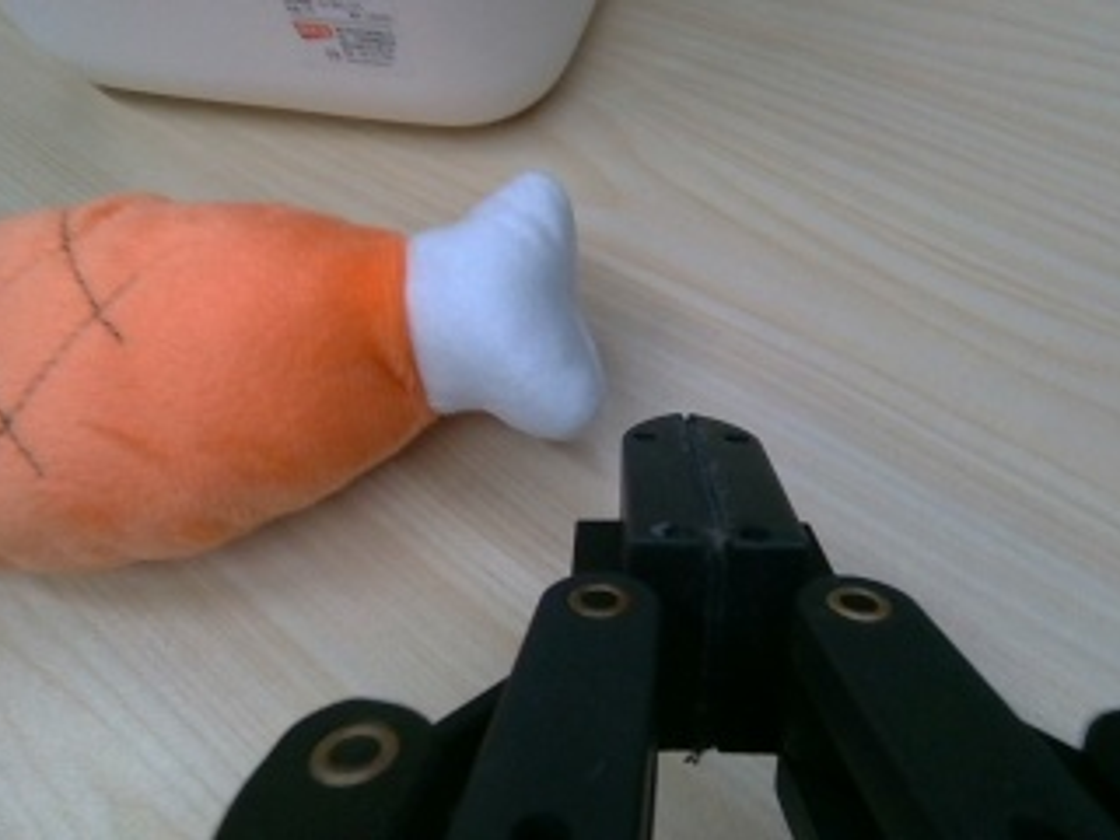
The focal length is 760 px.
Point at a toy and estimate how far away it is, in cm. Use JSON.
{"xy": [131, 397], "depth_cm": 12.5}
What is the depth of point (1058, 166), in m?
0.205
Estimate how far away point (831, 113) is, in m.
0.219
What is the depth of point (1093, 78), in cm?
22.1
